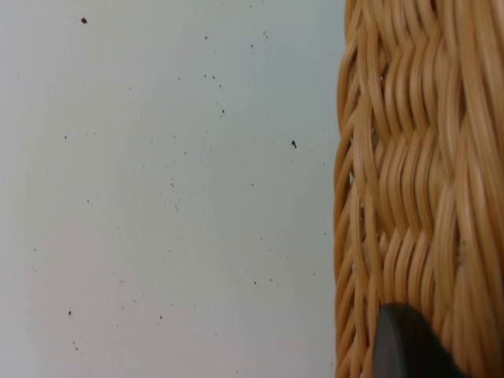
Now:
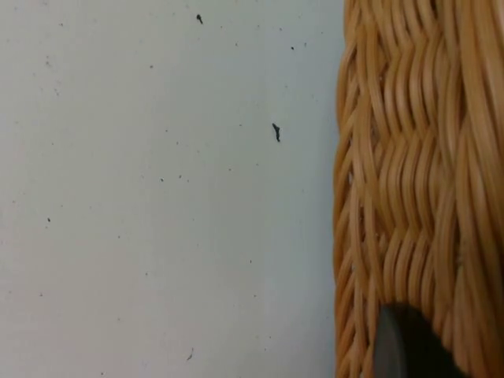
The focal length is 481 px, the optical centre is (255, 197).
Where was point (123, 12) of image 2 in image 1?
[235, 141]
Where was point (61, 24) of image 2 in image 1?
[186, 152]
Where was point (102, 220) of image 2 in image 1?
[205, 319]
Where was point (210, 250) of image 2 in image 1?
[295, 352]
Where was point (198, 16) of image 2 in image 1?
[295, 142]
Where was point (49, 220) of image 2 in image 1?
[162, 317]
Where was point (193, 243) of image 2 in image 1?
[280, 345]
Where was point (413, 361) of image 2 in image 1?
on the gripper
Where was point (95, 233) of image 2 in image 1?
[198, 331]
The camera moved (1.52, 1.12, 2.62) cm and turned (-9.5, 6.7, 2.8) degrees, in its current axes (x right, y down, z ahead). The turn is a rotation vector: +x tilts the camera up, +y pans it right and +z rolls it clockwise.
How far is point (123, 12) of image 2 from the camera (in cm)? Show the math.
In image 1: (235, 141)
Lens distortion: small
With the camera's turn undone = (235, 141) rotated by (9.5, -6.7, -2.8) degrees = (171, 59)
Shift in x = 171 - 123 = 48 px
Pixels from centre = 171 - 255 = -84 px
Depth = (focal length * move right - pixels from centre * move ahead) / shift = (481 * 1.52 - (-84) * 2.62) / 48 = (731.12 - (-220.08)) / 48 = 951.2 / 48 = 19.8 cm
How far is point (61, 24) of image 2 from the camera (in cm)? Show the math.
In image 1: (186, 152)
Lens distortion: small
With the camera's turn undone = (186, 152) rotated by (9.5, -6.7, -2.8) degrees = (120, 72)
Shift in x = 120 - 61 = 59 px
Pixels from centre = 120 - 255 = -135 px
Depth = (focal length * move right - pixels from centre * move ahead) / shift = (481 * 1.52 - (-135) * 2.62) / 59 = (731.12 - (-353.7)) / 59 = 1084.82 / 59 = 18.4 cm
